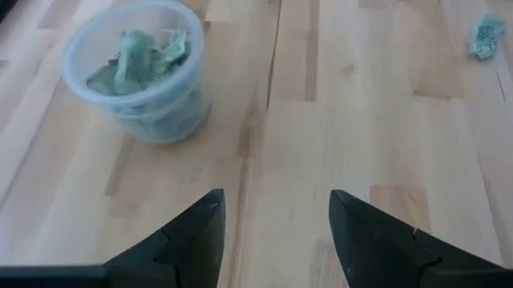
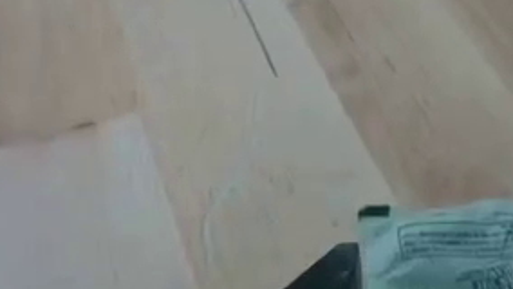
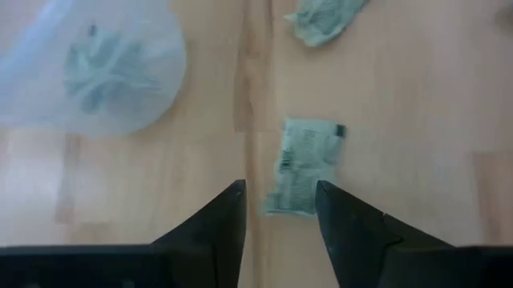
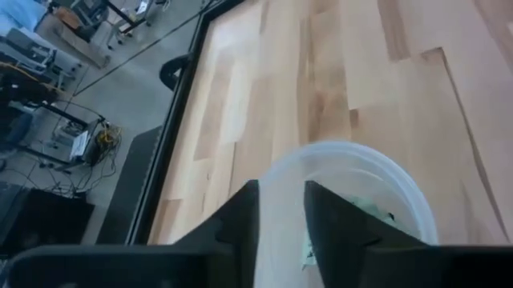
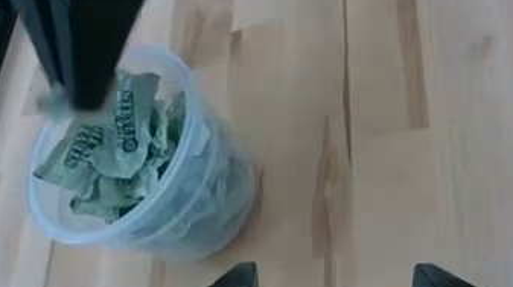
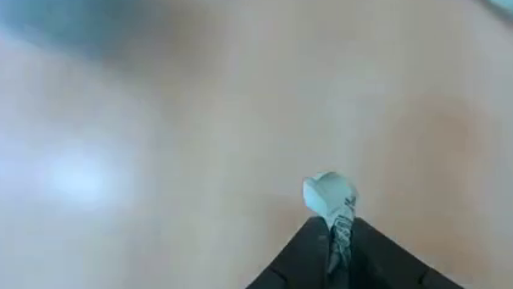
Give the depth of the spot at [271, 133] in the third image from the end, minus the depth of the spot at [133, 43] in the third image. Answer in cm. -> 15.2
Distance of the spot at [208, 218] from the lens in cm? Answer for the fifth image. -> 24.6
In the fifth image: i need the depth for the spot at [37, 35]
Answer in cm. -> 20.5
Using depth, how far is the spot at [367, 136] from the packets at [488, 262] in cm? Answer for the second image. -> 4.3
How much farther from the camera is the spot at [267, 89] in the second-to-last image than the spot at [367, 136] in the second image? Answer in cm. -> 18.5
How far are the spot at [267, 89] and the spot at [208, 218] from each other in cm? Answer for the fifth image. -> 11.0
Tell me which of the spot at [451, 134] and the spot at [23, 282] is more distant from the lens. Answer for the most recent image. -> spot at [23, 282]
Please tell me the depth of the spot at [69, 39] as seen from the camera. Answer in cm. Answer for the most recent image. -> 22.1
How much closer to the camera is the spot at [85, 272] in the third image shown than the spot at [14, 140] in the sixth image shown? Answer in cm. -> 22.7
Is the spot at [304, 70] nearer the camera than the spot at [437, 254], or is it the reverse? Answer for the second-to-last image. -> spot at [437, 254]
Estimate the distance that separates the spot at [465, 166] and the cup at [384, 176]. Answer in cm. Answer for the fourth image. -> 9.2
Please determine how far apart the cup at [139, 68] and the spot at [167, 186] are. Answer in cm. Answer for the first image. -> 9.8
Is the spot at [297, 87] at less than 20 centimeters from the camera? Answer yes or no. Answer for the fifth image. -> No.
